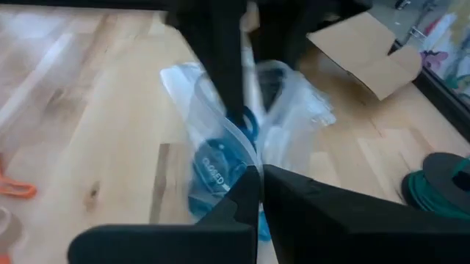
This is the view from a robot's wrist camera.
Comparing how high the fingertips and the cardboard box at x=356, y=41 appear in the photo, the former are lower.
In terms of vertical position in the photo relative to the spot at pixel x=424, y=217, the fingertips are further up.
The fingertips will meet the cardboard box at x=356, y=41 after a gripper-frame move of 16cm right, 6cm up and 27cm forward.
